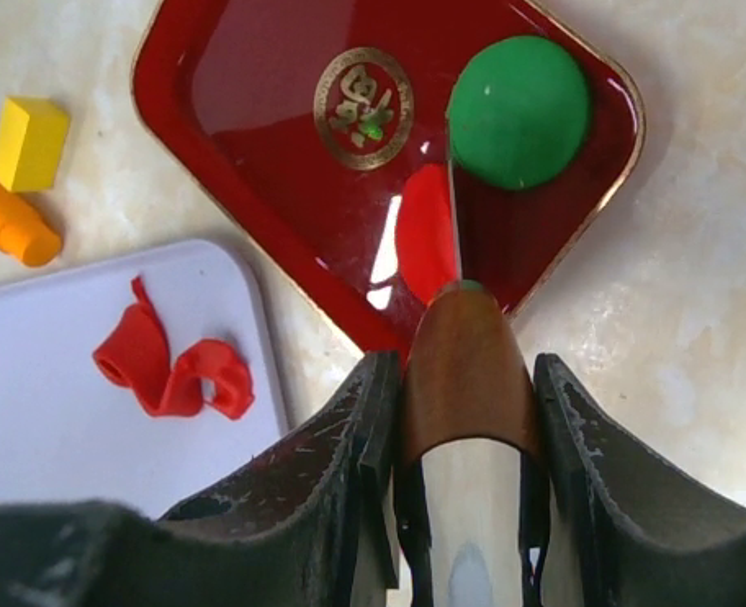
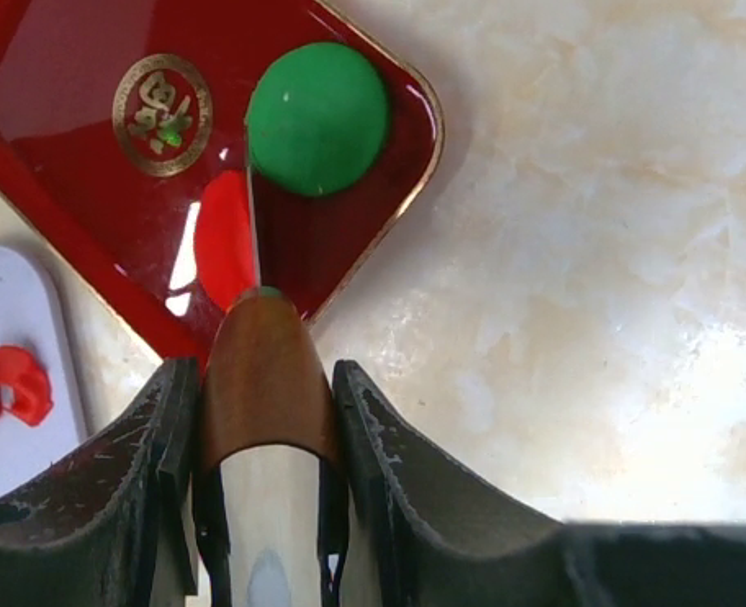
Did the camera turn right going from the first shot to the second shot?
Yes
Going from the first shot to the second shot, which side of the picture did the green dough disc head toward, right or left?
Left
